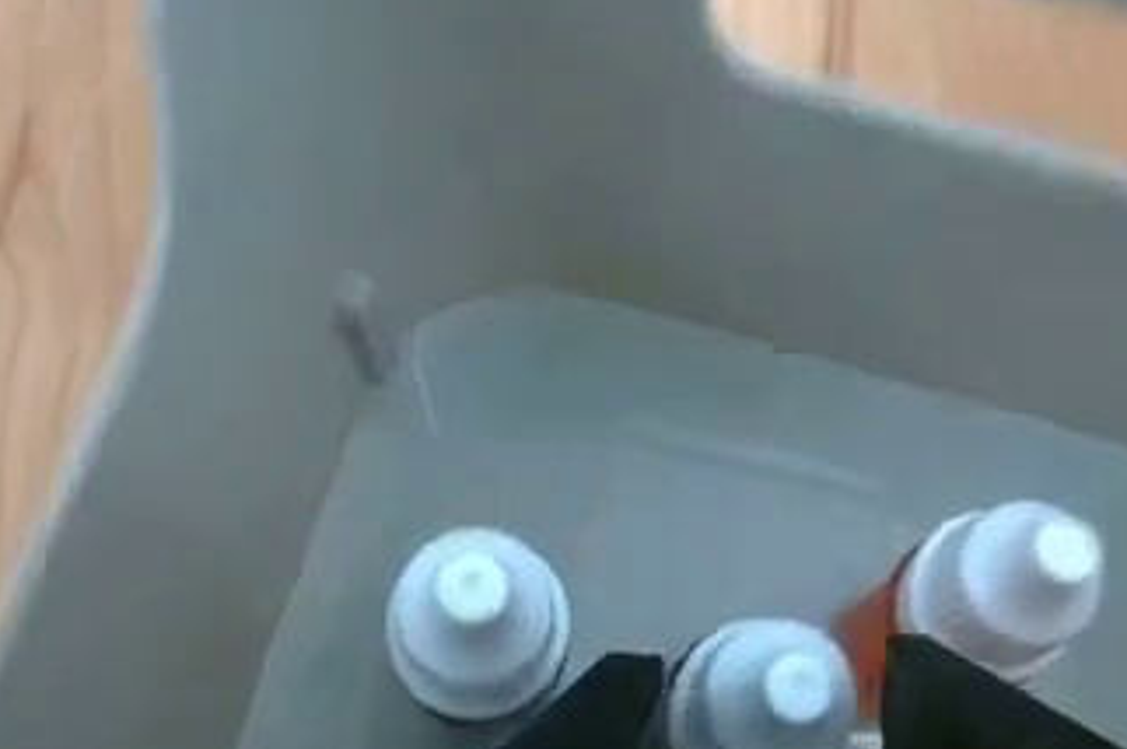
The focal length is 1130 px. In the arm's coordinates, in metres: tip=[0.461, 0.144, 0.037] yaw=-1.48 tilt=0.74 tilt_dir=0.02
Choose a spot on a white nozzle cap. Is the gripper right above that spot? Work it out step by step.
White nozzle cap: at (1006, 568)
Going straight down, the gripper lands at: (775, 683)
Offset right in the picture ≈ 0.019 m
Offset up in the picture ≈ 0.008 m
Picture right, in the arm's axes = (cos(yaw), sin(yaw)) = (cos(-1.48), sin(-1.48)) = (0.091, -0.996)
Picture up, in the arm's axes = (-sin(yaw), cos(yaw)) = (0.996, 0.091)
Move = offset right · picture right + offset up · picture up = 0.019 · (0.091, -0.996) + 0.008 · (0.996, 0.091) = (0.010, -0.018) m
Goal = tip + move = (0.461, 0.144) + (0.010, -0.018) = (0.471, 0.126) m
Length of the move = √(0.010² + (-0.018)²) = 0.021 m
Lined up (within 0.02 m)? 0.021 ≥ 0.02, so no
